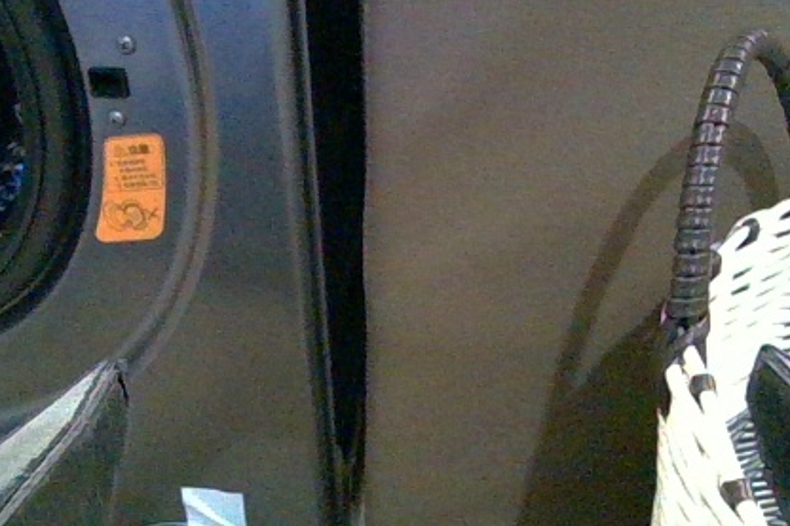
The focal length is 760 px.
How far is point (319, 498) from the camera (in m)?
0.48
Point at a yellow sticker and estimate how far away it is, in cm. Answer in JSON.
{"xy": [131, 188], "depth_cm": 38.4}
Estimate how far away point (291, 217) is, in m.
0.38
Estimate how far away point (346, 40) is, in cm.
37.0
